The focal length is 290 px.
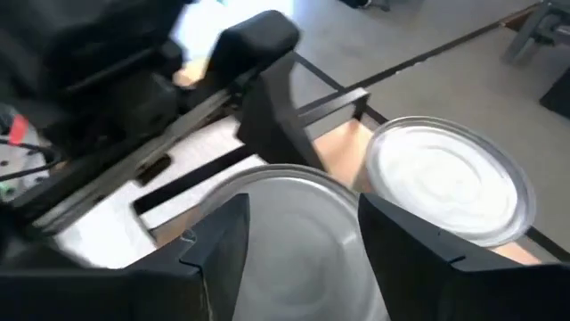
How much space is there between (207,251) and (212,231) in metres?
0.01

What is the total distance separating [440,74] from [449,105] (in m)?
0.36

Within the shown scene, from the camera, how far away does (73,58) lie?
0.09m

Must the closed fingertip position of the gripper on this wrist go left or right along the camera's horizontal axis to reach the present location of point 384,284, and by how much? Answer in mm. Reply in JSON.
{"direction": "right", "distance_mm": 20}

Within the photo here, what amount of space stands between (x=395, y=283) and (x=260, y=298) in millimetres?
57

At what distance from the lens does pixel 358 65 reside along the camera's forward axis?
6.976ft

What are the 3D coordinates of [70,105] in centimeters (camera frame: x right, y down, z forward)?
(-7.6, -1.9, 10.3)

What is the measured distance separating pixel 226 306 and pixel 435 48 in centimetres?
274.3

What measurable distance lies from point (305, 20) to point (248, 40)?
2.71 m

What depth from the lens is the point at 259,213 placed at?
12.9 cm

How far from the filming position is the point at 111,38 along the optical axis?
0.09 m

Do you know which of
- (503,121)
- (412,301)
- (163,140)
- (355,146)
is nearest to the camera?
(412,301)

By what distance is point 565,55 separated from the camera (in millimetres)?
2311

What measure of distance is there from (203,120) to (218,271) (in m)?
0.10

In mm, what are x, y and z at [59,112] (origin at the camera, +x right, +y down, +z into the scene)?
(-81, -17, 103)

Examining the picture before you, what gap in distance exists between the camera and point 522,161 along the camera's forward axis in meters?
1.57

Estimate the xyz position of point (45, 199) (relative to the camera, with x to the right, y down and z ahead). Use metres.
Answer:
(-0.083, 0.014, 0.100)

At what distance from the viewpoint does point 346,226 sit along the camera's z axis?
130mm

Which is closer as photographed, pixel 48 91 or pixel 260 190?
pixel 48 91

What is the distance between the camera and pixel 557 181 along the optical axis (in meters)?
1.50

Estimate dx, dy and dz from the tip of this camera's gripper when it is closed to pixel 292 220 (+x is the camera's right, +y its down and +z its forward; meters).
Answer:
(-0.006, 0.009, 0.021)

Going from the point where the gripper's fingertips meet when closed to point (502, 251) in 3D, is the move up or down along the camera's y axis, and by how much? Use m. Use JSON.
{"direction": "down", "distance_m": 0.045}

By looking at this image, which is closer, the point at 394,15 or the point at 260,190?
the point at 260,190

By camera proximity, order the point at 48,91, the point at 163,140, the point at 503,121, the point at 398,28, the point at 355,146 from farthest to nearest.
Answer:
the point at 398,28, the point at 503,121, the point at 355,146, the point at 163,140, the point at 48,91

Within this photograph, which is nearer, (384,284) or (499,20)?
(384,284)

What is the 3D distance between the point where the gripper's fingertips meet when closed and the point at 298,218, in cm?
2.3

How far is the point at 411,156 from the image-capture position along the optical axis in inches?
6.64
